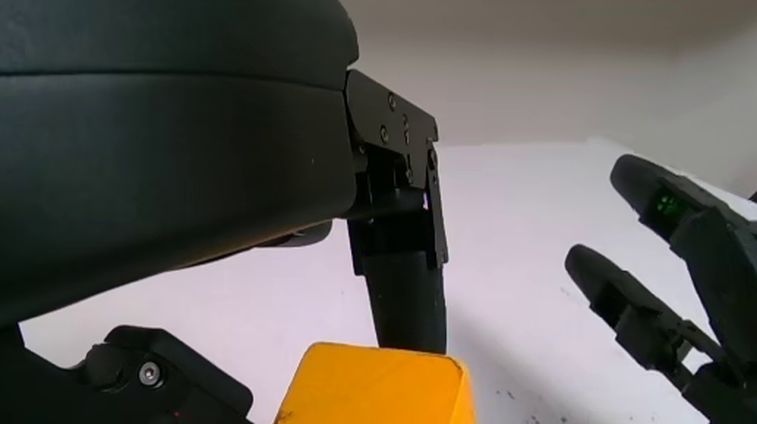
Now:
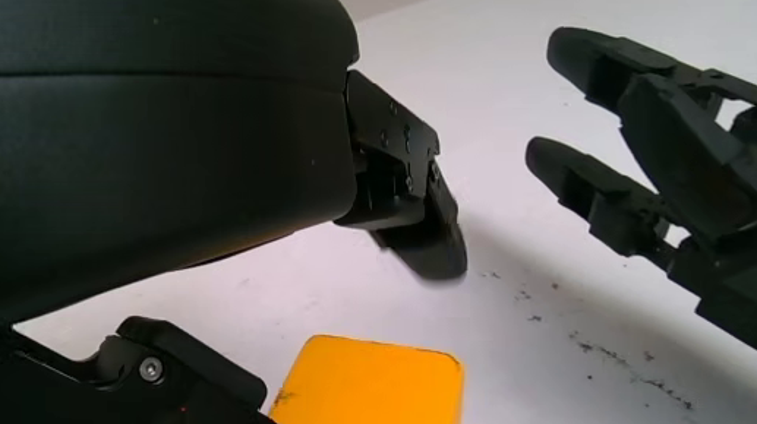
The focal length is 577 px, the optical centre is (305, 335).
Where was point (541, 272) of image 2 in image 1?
[552, 405]
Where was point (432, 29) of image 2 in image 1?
[491, 174]
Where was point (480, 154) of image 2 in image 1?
[515, 289]
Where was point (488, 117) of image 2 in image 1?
[527, 260]
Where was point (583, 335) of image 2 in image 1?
out of view
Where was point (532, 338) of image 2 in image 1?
out of view
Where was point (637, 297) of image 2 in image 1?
out of view
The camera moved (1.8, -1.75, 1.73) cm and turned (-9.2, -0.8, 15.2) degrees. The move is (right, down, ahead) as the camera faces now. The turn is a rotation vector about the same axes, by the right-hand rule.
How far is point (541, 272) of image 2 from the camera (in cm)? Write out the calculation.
In image 1: (552, 405)
Lens distortion: small
With the camera's turn undone = (552, 405) rotated by (9.2, 0.8, -15.2) degrees = (560, 244)
Shift in y = 244 - 272 = -28 px
Pixels from centre = 244 - 335 = -91 px
Depth = (focal length · move down - pixels from centre · move ahead) / shift = (577 · (-1.75) - (-91) · 1.73) / (-28) = (-1009.75 - (-157.43)) / (-28) = -852.32 / (-28) = 30.4 cm
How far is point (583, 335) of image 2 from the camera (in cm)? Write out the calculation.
In image 1: out of view, so can't triangulate
Depth ≈ 26.9 cm
